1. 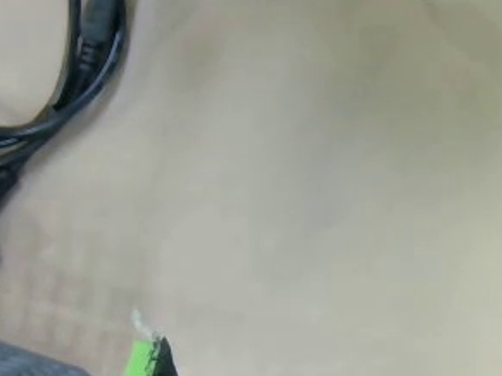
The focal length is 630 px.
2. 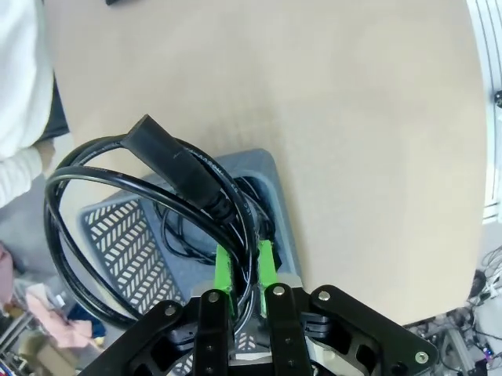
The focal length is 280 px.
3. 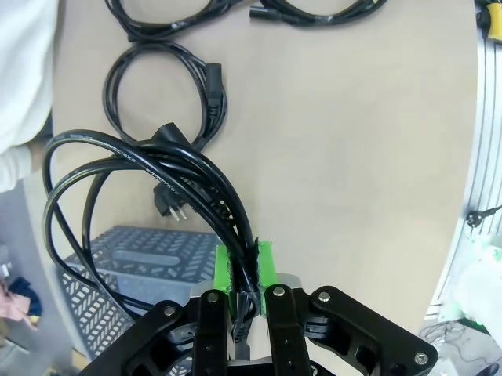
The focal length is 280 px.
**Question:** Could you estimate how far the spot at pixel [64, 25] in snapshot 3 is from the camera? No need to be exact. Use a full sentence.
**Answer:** From the lens, the spot at pixel [64, 25] in snapshot 3 is about 29 centimeters away.

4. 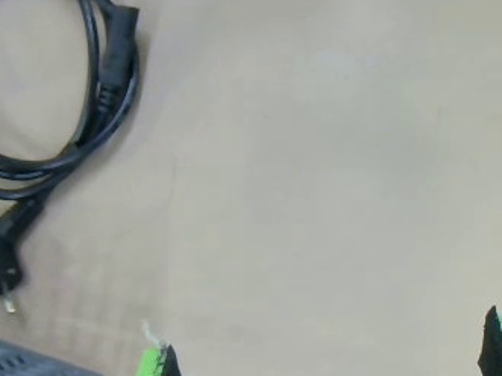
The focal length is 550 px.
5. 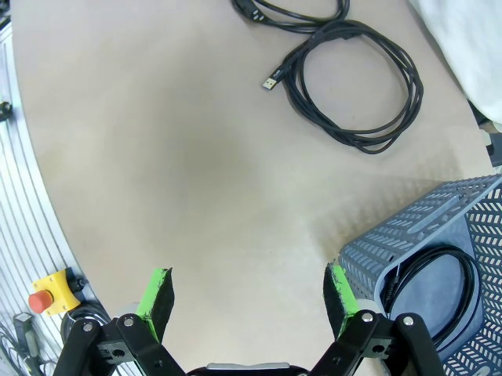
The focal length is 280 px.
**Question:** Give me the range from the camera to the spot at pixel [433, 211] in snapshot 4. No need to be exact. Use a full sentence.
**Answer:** Looking through the camera, the spot at pixel [433, 211] in snapshot 4 is about 29 centimeters away.

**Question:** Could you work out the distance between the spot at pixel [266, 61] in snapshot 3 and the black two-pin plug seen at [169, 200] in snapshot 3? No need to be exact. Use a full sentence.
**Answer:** The segment joining the spot at pixel [266, 61] in snapshot 3 and the black two-pin plug seen at [169, 200] in snapshot 3 has a length of 20 centimeters.

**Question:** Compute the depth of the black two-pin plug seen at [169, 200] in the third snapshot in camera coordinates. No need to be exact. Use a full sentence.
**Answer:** The distance between the camera and the black two-pin plug seen at [169, 200] in the third snapshot comes out to 33 centimeters.

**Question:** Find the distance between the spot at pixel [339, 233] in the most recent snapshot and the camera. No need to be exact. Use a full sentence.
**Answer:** The distance between the lens and the spot at pixel [339, 233] in the most recent snapshot is 32 centimeters.

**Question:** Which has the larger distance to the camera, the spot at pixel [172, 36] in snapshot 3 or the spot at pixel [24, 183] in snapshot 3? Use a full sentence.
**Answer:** Out of the spot at pixel [172, 36] in snapshot 3 and the spot at pixel [24, 183] in snapshot 3, the one further from the camera is the spot at pixel [24, 183] in snapshot 3.

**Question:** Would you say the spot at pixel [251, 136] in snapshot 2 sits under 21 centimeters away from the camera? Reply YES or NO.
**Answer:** NO

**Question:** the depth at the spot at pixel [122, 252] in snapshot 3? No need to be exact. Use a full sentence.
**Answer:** Relative to the camera, the spot at pixel [122, 252] in snapshot 3 sits at a depth of 30 centimeters.

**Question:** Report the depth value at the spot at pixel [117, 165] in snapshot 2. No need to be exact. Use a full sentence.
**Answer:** The camera is separated from the spot at pixel [117, 165] in snapshot 2 by 38 centimeters.

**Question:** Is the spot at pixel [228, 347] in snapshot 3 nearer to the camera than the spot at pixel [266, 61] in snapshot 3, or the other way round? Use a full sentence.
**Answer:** Of the two, the spot at pixel [266, 61] in snapshot 3 and the spot at pixel [228, 347] in snapshot 3, the one nearest the camera is the spot at pixel [228, 347] in snapshot 3.

